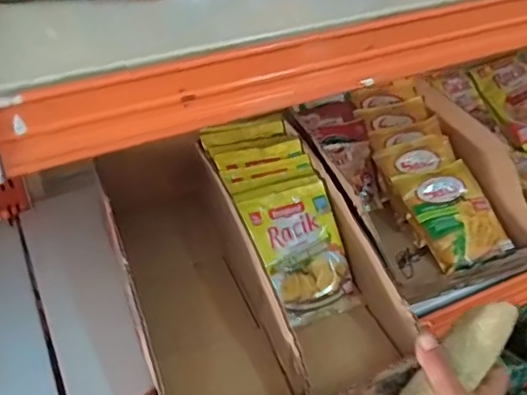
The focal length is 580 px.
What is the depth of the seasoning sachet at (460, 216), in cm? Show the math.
Endpoints: (416, 173), (471, 268)
Physical size ≈ 12.6 cm
Size in the image = √((471 - 416)² + (268 - 173)²) = 110 px
Distance from the camera = focal length × physical size / size in the image = 580 × 12.6 / 110 = 66.4 cm
